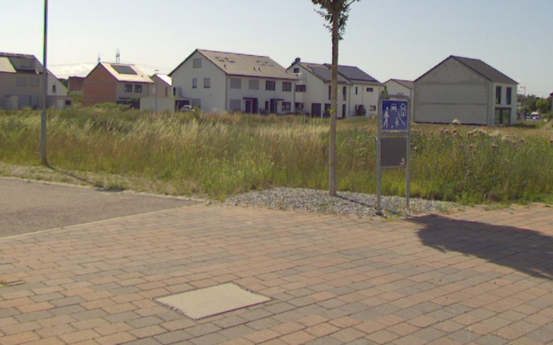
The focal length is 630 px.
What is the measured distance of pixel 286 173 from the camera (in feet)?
39.4

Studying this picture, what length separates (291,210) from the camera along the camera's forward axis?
8742mm

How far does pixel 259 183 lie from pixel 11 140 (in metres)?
8.11

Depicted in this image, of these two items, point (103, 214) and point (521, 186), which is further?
point (521, 186)

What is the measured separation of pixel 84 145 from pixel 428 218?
9342 mm

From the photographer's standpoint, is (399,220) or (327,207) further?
(327,207)

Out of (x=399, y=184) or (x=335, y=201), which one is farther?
(x=399, y=184)

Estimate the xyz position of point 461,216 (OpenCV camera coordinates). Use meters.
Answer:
(2.44, 0.55, 8.63)

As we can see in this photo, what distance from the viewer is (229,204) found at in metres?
9.18

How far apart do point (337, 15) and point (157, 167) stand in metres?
5.33

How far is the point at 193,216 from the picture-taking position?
8.04 metres

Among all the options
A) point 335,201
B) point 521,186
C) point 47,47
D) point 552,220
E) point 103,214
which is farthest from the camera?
point 47,47

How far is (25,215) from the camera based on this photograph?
7.62 metres

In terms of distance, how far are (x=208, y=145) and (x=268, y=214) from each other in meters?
5.84

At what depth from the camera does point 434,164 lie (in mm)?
11180

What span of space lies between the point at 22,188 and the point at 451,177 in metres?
7.08

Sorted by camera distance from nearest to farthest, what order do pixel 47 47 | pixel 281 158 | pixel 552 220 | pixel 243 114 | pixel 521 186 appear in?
pixel 552 220
pixel 521 186
pixel 281 158
pixel 47 47
pixel 243 114

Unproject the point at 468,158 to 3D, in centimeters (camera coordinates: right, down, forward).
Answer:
(319, -23, 1081)

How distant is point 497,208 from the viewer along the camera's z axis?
9378 millimetres

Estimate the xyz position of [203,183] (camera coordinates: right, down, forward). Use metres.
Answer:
(-1.29, 0.18, 11.16)

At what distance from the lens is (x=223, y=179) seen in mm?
11002

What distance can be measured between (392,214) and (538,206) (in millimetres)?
2610

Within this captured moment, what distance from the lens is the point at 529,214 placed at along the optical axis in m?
9.05
